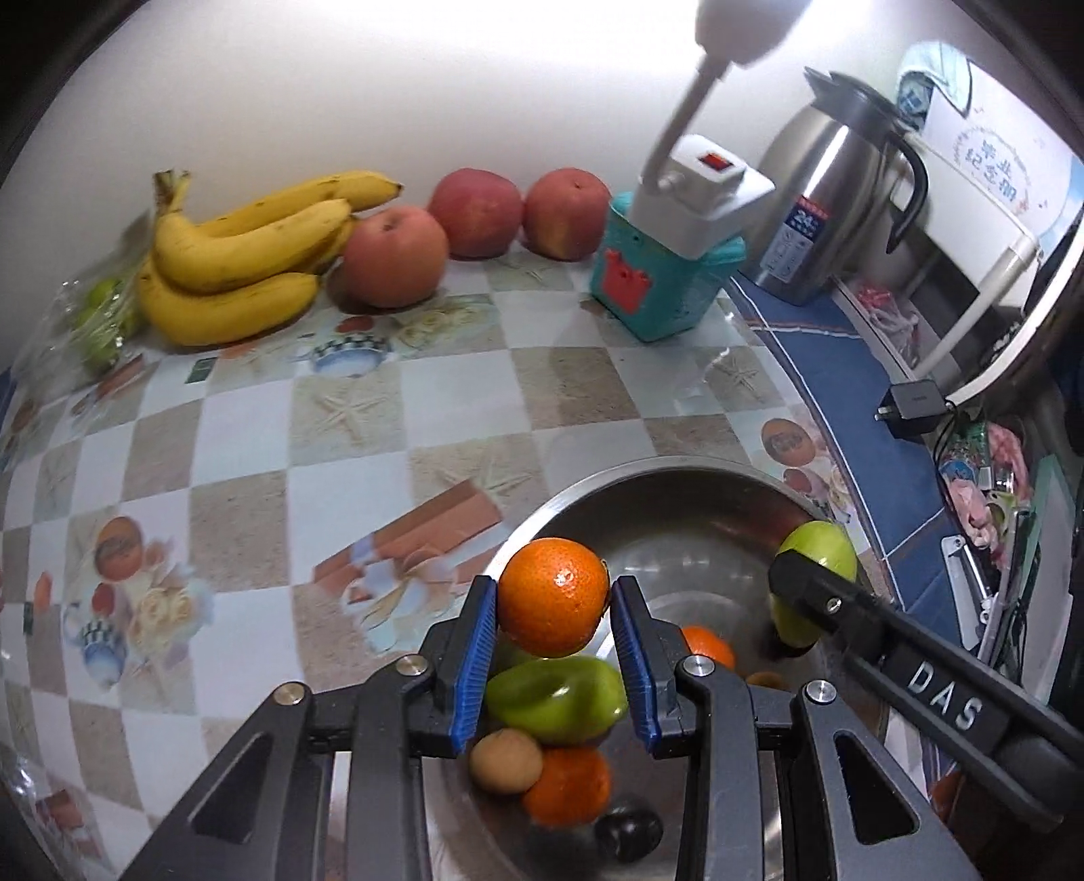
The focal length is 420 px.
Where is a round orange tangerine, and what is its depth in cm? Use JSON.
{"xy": [554, 597], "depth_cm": 10.9}
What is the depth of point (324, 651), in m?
0.16
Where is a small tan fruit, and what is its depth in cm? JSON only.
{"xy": [505, 760], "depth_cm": 11.8}
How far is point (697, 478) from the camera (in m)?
0.20
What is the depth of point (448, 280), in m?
0.28
